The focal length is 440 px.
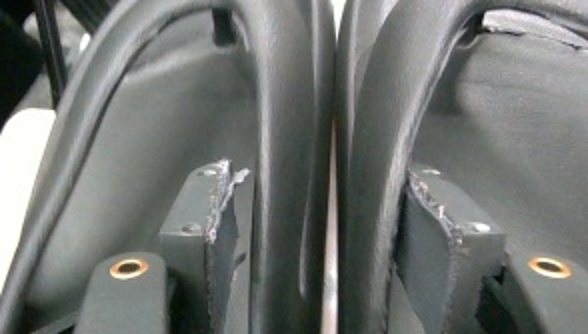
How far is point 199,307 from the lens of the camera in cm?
7.6

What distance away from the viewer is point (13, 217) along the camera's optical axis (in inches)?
15.50

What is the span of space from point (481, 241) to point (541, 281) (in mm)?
10

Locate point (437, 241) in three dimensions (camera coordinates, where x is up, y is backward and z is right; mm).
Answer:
(-13, -78, 25)

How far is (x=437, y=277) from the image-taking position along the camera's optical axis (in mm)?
79

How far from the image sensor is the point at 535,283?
0.068m

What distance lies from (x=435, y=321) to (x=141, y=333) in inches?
2.03

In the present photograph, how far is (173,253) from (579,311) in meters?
0.063

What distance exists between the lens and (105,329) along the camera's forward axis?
5.9 centimetres

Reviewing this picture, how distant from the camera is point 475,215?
7.8 cm

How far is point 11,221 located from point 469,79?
40.8 cm

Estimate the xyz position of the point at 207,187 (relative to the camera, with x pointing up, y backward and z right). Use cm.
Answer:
(-0.4, -9.1, -1.8)

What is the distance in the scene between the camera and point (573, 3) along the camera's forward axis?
126 millimetres

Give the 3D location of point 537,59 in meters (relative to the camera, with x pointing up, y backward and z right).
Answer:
(0.041, -0.167, 0.092)

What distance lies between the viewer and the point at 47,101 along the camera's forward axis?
1469 mm

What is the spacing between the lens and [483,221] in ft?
0.249

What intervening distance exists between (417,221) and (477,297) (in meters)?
0.018
